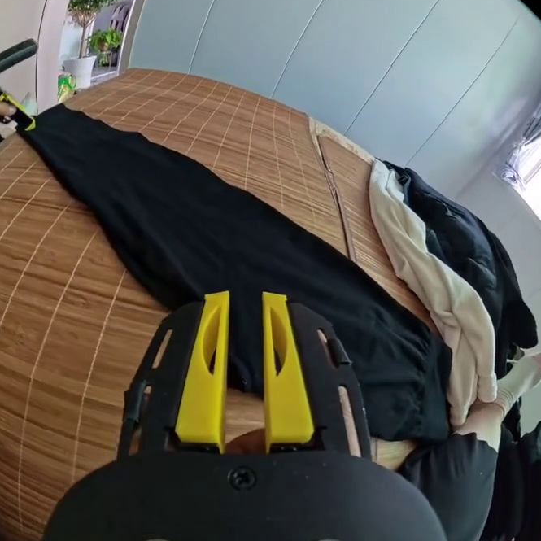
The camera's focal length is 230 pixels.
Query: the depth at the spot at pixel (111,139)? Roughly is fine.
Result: 39 centimeters
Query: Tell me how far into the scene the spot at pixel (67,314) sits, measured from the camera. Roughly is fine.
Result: 20 centimeters
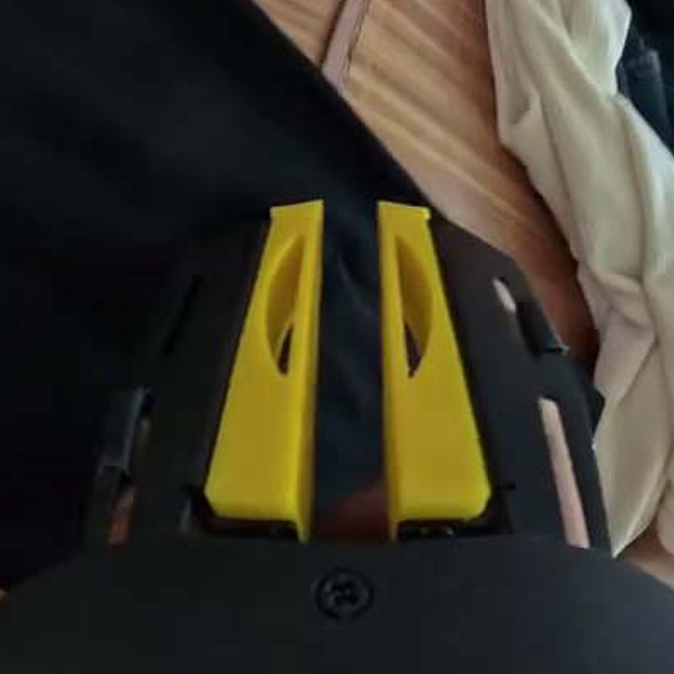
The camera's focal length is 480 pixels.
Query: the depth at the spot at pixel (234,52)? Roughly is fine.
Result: 21 centimeters
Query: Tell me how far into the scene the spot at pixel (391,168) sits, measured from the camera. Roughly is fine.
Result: 25 centimeters
